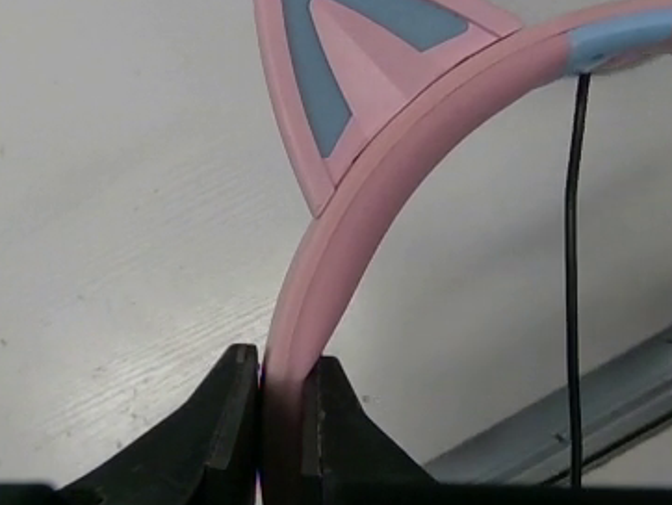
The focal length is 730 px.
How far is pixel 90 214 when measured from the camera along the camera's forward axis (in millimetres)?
409

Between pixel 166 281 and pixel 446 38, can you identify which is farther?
pixel 166 281

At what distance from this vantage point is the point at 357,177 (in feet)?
0.419

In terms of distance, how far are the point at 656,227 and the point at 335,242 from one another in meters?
0.317

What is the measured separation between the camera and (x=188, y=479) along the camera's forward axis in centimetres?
8.1

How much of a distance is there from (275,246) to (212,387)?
0.286 meters

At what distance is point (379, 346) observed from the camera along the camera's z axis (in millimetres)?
394

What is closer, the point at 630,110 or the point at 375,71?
the point at 375,71

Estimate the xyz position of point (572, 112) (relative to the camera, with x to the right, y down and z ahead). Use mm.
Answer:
(128, -76, 402)

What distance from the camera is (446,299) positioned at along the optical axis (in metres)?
0.395

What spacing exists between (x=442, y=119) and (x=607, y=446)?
310 millimetres

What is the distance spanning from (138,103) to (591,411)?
0.301 meters

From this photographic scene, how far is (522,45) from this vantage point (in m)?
0.133

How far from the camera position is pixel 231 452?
0.094 m

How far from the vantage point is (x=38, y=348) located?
402 millimetres

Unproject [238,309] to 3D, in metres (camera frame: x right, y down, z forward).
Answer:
(-0.054, 0.031, 0.400)

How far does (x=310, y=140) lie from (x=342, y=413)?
0.164 feet

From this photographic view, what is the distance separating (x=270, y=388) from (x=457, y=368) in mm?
277

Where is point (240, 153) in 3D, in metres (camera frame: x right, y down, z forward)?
(-0.054, -0.055, 0.409)

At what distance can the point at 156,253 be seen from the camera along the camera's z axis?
1.328 feet

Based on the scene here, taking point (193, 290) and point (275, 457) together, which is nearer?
point (275, 457)
